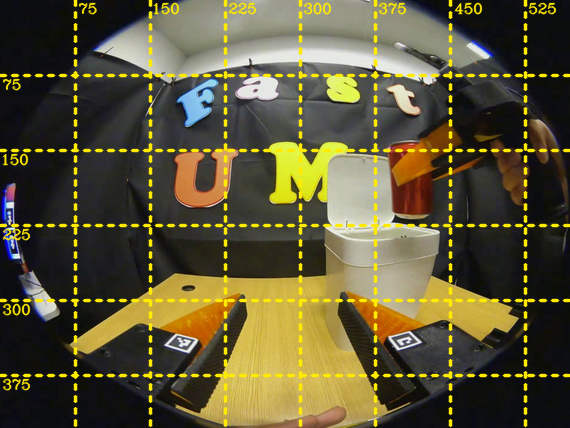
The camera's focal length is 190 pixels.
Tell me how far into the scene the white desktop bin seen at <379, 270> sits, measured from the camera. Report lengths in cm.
23.2 cm
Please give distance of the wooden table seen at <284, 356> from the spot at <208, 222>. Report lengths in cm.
59.7 cm
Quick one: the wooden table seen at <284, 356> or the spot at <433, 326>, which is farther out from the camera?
the wooden table seen at <284, 356>
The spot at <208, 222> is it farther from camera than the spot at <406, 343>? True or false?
true
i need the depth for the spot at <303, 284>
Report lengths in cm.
63.6 cm
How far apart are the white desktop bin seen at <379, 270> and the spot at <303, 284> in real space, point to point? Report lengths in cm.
45.5 cm
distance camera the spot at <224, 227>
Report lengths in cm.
70.4 cm
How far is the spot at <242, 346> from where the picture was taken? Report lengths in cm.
28.7 cm
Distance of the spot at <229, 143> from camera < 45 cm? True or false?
false
